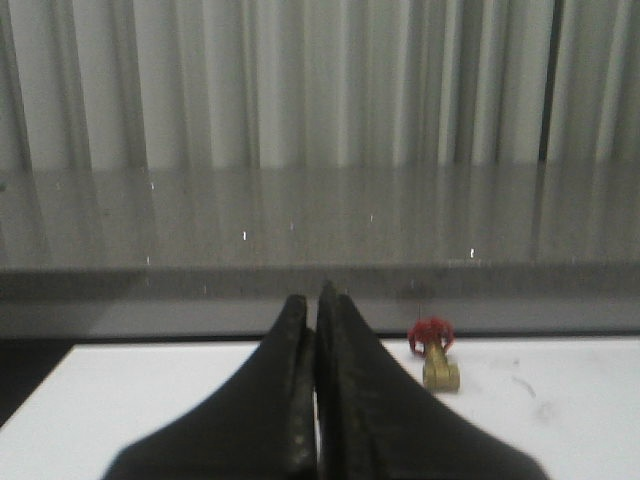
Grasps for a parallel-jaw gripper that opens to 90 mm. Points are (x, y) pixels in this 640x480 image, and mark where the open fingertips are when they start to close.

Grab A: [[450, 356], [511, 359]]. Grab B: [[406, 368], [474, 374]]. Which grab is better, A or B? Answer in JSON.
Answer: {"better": "B", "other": "misses"}

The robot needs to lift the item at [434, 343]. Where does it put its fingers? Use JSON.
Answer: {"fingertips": [[396, 345], [467, 348]]}

